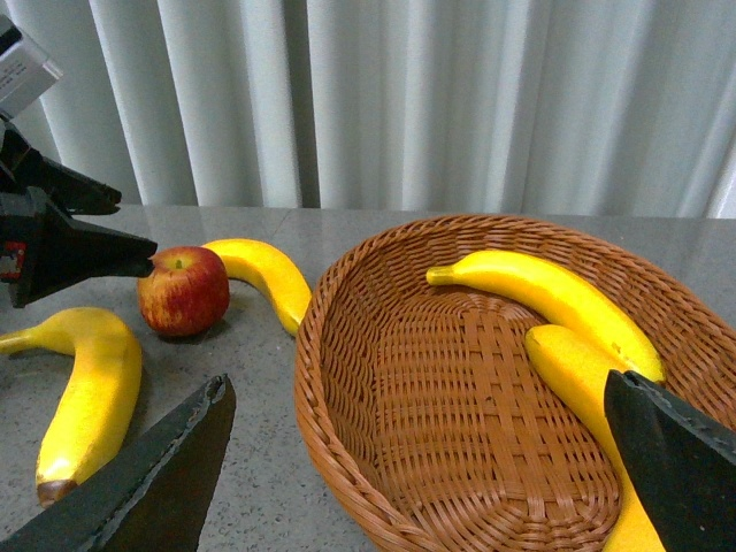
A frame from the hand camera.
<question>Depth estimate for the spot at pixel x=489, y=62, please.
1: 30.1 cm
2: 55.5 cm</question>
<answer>2</answer>
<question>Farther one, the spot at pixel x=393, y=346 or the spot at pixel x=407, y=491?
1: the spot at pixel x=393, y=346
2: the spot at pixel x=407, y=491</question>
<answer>1</answer>
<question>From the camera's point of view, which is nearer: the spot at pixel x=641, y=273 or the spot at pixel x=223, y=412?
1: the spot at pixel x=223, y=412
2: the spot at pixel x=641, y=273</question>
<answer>1</answer>
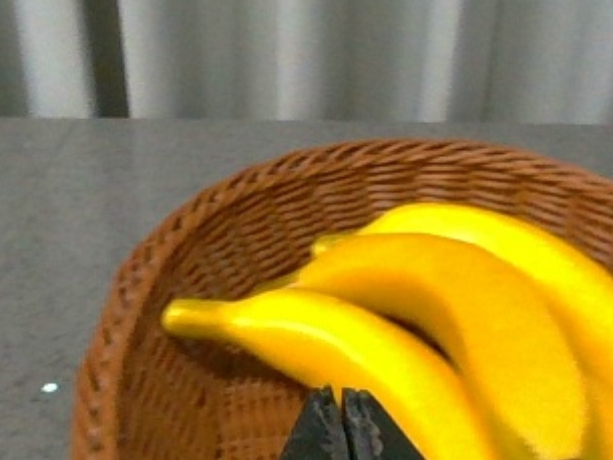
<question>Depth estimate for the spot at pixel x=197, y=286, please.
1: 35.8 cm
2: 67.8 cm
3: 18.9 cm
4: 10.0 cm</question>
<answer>1</answer>
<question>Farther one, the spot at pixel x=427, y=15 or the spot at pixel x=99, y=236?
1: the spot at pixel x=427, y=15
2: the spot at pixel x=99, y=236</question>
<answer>1</answer>
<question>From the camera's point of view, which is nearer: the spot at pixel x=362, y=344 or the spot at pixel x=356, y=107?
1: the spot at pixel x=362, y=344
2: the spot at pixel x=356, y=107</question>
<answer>1</answer>
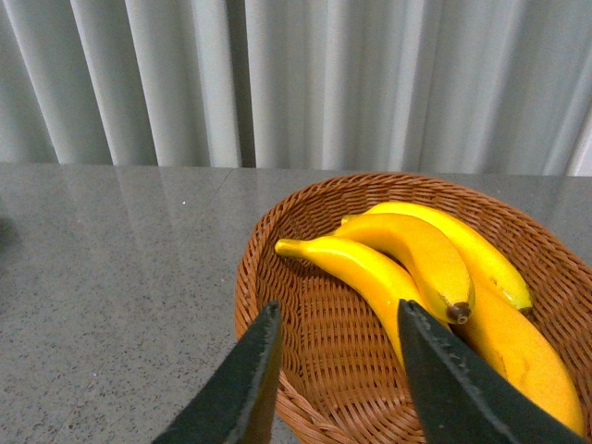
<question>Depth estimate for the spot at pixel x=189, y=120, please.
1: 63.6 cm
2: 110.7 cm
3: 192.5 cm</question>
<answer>1</answer>
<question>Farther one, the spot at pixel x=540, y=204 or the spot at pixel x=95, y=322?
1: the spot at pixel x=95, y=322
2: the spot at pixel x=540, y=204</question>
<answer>2</answer>
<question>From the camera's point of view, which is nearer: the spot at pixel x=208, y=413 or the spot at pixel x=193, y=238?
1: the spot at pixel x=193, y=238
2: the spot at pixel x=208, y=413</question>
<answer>2</answer>
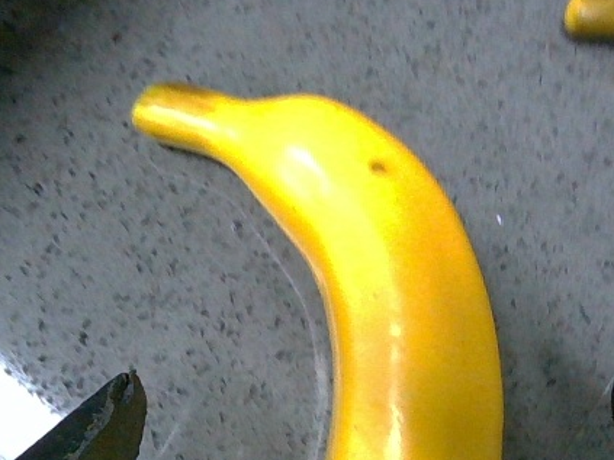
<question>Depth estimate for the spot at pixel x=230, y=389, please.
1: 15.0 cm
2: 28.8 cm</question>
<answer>1</answer>
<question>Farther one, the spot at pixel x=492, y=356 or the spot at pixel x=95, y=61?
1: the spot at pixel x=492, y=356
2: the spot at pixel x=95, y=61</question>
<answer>2</answer>
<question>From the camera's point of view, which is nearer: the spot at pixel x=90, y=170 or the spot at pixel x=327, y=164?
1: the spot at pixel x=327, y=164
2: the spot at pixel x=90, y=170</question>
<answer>1</answer>
